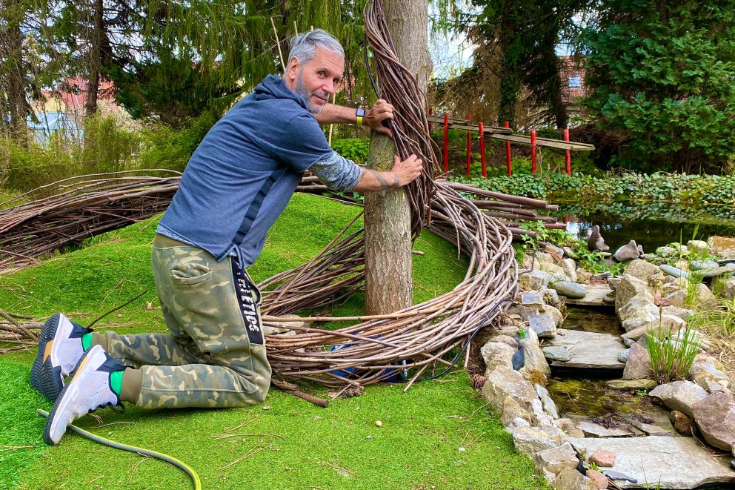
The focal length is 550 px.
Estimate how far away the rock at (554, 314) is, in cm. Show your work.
Endpoints: (545, 305), (561, 325)
Physical size ≈ 19.3 cm
Size in the image = √((561 − 545)² + (325 − 305)²) = 26 px
Distance = focal length × physical size / size in the image = 550 × 19.3 / 26 = 408.3 cm
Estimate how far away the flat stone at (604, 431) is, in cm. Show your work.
Endpoints: (576, 423), (632, 436)
Physical size ≈ 27.5 cm
Size in the image = √((632 − 576)² + (436 − 423)²) = 57 px
Distance = focal length × physical size / size in the image = 550 × 27.5 / 57 = 265.4 cm
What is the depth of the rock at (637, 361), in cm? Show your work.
Endpoints: (636, 342), (636, 379)
Physical size ≈ 21.7 cm
Size in the image = 379 − 342 = 37 px
Distance = focal length × physical size / size in the image = 550 × 21.7 / 37 = 322.6 cm
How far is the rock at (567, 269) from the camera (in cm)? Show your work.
Endpoints: (562, 259), (576, 281)
Physical size ≈ 23.9 cm
Size in the image = √((576 − 562)² + (281 − 259)²) = 26 px
Distance = focal length × physical size / size in the image = 550 × 23.9 / 26 = 505.6 cm
